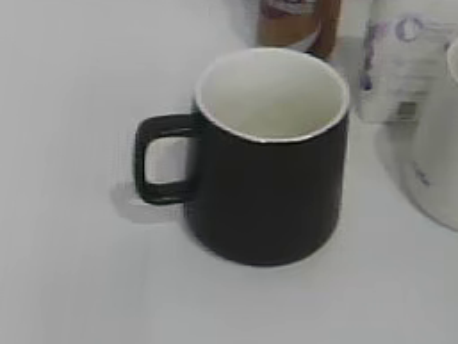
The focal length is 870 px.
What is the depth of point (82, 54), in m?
0.617
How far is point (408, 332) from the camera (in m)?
0.454
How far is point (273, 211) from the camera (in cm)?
45.4
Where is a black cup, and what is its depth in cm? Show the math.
Pixel: (261, 193)
Edge pixels: (229, 257), (249, 51)
Span in the image = √((249 − 229)² + (257 − 51)²) = 207 px
Actual span ≈ 11.2 cm
Distance = focal length × actual span / span in the image = 870 × 11.2 / 207 = 47.1 cm
